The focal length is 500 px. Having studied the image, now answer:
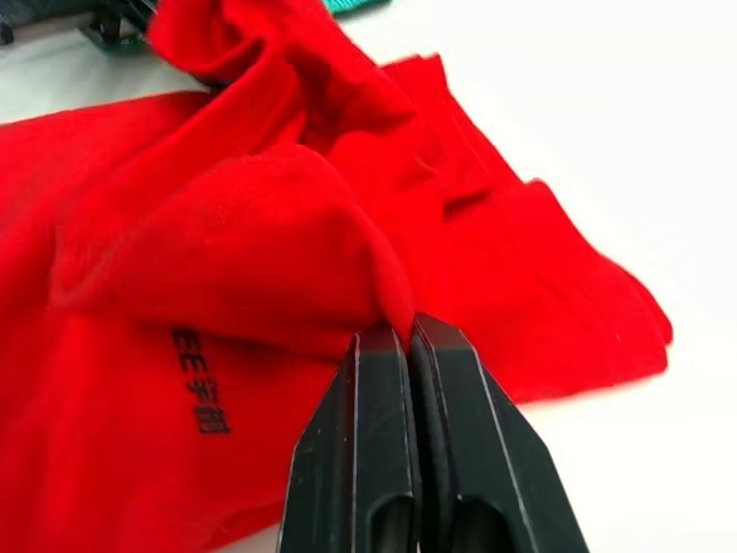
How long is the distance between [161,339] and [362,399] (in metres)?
0.077

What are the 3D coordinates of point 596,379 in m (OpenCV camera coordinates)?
(0.061, 0.028, 0.131)

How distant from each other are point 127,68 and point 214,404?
24.6 cm

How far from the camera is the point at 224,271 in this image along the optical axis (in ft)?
0.330

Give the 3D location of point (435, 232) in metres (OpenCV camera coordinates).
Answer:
(0.021, -0.014, 0.156)

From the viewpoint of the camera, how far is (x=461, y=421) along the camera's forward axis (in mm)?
63

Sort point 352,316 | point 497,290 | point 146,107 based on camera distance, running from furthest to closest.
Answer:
point 146,107, point 497,290, point 352,316

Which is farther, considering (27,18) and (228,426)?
(27,18)

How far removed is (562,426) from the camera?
0.419ft

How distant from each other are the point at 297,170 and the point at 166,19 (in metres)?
0.114

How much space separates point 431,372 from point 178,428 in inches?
3.01

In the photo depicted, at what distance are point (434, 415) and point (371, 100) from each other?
0.135m

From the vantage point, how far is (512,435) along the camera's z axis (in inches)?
2.46

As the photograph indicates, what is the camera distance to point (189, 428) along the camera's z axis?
0.390 ft

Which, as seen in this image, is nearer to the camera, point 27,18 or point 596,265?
point 596,265

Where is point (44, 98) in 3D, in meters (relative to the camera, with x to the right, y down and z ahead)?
(-0.182, -0.100, 0.280)

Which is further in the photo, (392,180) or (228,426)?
(392,180)

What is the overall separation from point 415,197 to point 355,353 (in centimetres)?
9.7

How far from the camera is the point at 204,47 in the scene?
183 mm

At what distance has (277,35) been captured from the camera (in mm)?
172

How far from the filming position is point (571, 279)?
145mm

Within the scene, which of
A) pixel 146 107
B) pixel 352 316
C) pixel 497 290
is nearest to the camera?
pixel 352 316

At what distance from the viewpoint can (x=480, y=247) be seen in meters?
0.155
